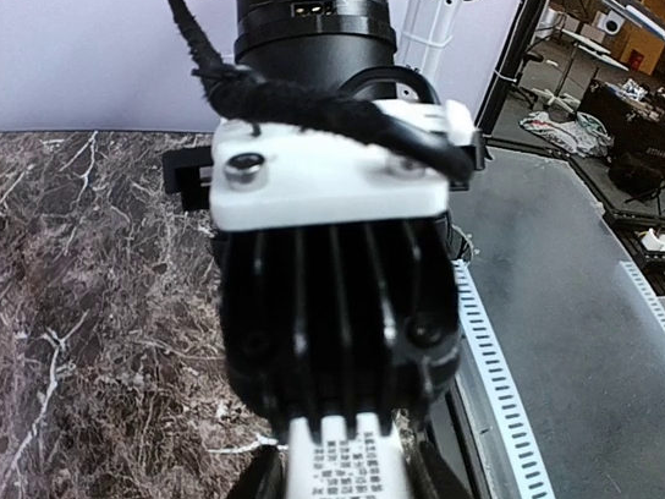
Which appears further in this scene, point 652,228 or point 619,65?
point 619,65

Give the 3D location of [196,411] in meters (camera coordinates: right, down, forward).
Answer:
(-0.116, 0.139, 0.328)

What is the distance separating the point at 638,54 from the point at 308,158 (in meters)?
5.429

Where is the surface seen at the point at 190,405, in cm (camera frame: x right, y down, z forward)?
(-12.3, 13.5, 33.1)

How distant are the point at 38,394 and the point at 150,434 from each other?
115mm

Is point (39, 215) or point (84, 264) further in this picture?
point (39, 215)

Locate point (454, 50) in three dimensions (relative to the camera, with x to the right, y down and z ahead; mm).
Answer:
(213, -347, 657)

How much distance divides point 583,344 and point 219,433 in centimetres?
43.5

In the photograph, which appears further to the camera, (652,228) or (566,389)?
(652,228)

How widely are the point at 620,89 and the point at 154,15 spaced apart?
383.6 centimetres

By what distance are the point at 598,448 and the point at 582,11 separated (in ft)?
2.417

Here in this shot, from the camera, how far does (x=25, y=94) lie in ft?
1.921

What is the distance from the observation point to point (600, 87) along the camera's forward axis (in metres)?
2.994

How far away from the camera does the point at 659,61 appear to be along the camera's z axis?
140.01 inches

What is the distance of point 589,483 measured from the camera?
1.057ft

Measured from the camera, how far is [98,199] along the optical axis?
484 millimetres

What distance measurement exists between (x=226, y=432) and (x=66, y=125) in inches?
25.17

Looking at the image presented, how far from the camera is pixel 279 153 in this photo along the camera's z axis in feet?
0.212

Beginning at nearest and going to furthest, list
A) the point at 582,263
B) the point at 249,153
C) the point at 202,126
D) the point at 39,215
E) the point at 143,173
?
1. the point at 249,153
2. the point at 39,215
3. the point at 143,173
4. the point at 582,263
5. the point at 202,126

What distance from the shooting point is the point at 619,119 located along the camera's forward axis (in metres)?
2.781

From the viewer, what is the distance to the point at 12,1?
1.539 feet

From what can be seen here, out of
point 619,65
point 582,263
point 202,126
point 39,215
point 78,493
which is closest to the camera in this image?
point 78,493

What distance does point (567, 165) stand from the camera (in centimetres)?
82.5
